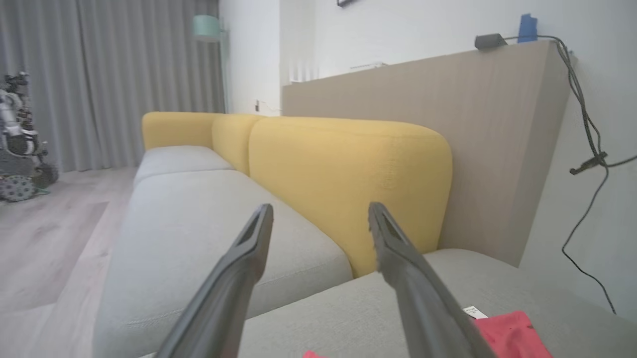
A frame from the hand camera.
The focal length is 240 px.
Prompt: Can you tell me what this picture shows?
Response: Two dark gripper fingers reach over a grey and yellow sofa in a room with grey curtains, a wood-look panel, a hanging black cable and a wheeled robot off to the left.

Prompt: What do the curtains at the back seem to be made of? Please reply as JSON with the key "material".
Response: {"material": "fabric"}

Prompt: does the yellow backrest located at <348, 174> sit further than 130 centimeters away from the lens
Return a boolean.
Response: False

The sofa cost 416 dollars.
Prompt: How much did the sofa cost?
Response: 416 dollars

Prompt: the depth at pixel <248, 107>? No need to be exact.
Response: 239 centimeters.

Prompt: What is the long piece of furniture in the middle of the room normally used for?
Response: Sitting or lounging on

